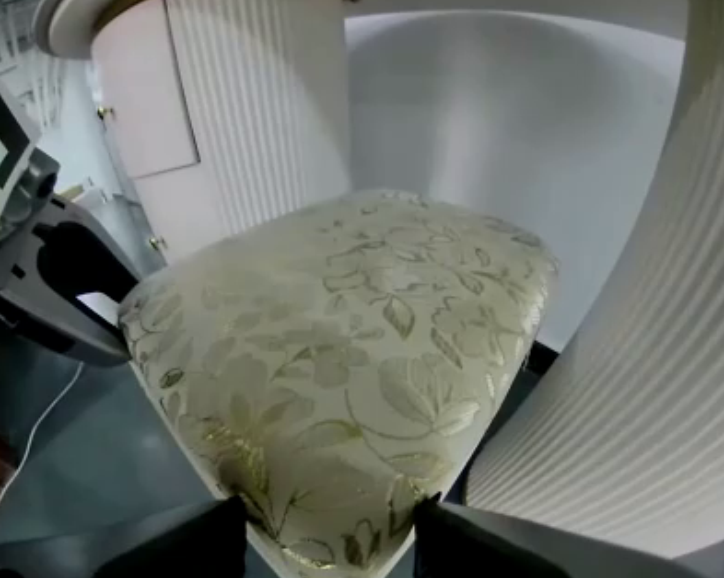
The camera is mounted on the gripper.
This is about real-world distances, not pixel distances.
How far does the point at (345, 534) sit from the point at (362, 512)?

0.8 cm

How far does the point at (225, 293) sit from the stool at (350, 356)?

7.0 cm

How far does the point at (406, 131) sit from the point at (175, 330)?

65.4 cm

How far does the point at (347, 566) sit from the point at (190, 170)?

43.4 cm

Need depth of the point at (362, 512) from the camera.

6.3 cm

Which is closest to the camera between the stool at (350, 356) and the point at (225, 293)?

The stool at (350, 356)

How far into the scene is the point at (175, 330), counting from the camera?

11.0 cm

